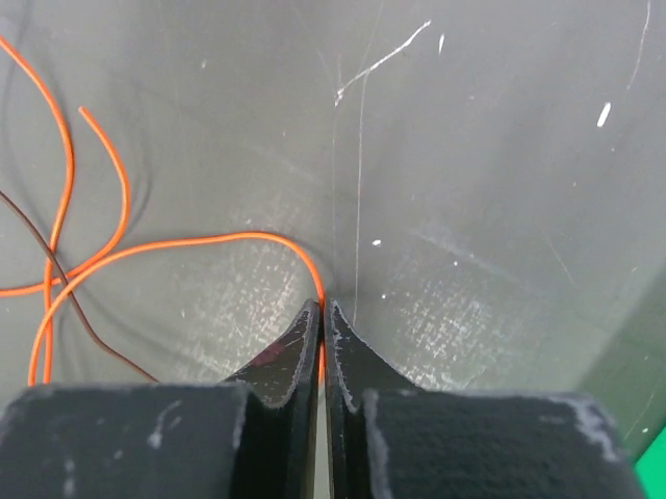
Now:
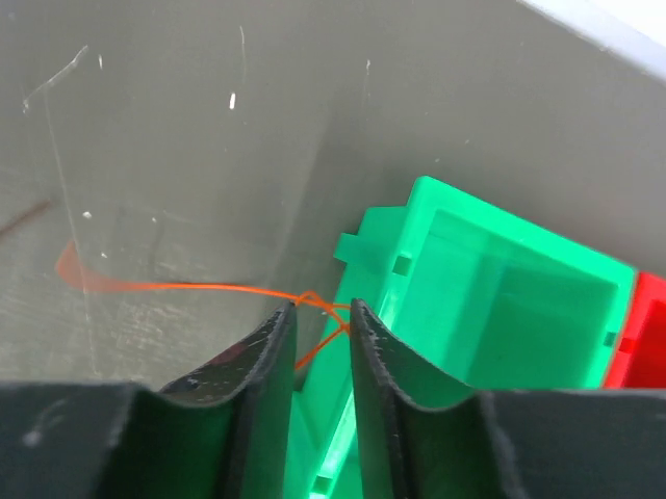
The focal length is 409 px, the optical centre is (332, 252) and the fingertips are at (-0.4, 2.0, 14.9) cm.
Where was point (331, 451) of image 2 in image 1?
out of view
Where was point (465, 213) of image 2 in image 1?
out of view
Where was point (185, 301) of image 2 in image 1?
[466, 374]
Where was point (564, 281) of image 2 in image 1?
out of view
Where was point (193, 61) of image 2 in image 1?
[565, 51]
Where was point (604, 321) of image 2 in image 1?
out of view
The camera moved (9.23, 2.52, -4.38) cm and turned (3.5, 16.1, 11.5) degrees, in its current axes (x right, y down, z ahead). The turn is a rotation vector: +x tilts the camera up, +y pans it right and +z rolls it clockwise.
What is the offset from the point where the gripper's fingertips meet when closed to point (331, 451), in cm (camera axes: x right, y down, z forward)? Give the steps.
Same point in image 1: out of view, so can't triangulate
Depth ~ 15.4 cm
Right of the camera = (x - centre x) * depth / focal length = (331 - 332) * 15.4 / 409 = 0.0 cm
Down from the camera = (y - centre y) * depth / focal length = (451 - 252) * 15.4 / 409 = 7.5 cm
From the fingertips = (right, down, depth) - fingertips = (0.0, 7.5, 15.4) - (-0.4, 2.0, 14.9) = (0.4, 5.5, 0.5) cm
If I closed now, would that point be between the fingertips? no
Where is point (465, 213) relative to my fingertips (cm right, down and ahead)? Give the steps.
Same point in image 1: out of view, so can't triangulate
Depth ~ 15.8 cm
Right of the camera = (x - centre x) * depth / focal length = (465 - 332) * 15.8 / 409 = 5.1 cm
Down from the camera = (y - centre y) * depth / focal length = (213 - 252) * 15.8 / 409 = -1.5 cm
From the fingertips = (right, down, depth) - fingertips = (5.1, -1.5, 15.8) - (-0.4, 2.0, 14.9) = (5.5, -3.5, 0.9) cm
If I closed now, would that point be between the fingertips? no
